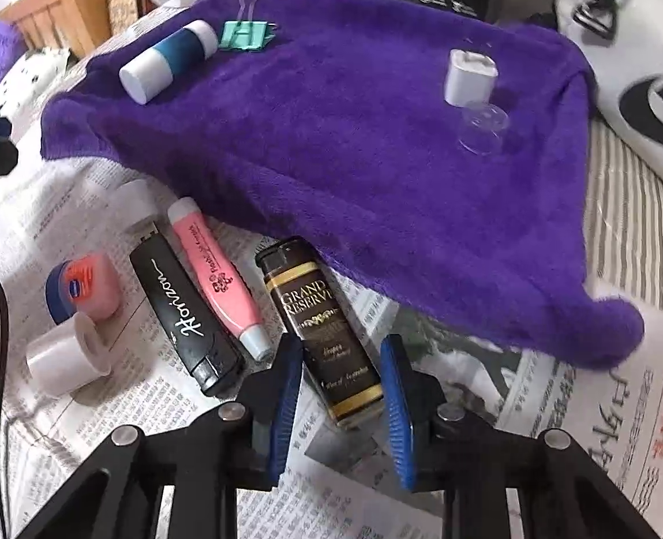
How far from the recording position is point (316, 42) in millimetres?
242

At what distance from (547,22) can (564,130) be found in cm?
21.3

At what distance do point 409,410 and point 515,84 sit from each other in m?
0.23

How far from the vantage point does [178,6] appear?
34.0 cm

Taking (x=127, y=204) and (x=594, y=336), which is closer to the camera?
(x=594, y=336)

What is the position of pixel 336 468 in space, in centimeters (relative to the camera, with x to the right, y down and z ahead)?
(0.1, 7.2, 11.4)

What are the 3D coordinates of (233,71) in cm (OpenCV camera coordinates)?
(-7.4, -14.6, 22.8)

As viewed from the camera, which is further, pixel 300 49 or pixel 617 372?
pixel 300 49

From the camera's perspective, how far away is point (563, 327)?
0.320 feet

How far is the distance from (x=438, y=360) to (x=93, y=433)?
151mm

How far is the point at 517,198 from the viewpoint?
0.16 m

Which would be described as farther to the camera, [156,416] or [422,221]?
[422,221]

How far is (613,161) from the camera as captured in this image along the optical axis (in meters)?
0.18

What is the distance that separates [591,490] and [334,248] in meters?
0.12

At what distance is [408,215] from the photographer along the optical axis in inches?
6.20

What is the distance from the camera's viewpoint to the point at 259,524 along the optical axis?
10.3 centimetres

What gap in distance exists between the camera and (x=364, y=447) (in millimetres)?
117

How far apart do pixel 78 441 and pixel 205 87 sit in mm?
235

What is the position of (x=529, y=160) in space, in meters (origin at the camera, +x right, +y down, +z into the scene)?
(0.111, -0.060, 0.170)

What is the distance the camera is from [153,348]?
0.457ft

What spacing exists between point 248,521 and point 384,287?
0.10 m

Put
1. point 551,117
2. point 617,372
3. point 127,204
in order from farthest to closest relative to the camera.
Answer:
point 551,117
point 127,204
point 617,372

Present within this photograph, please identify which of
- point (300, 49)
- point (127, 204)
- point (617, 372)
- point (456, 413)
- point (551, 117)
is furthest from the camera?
point (300, 49)
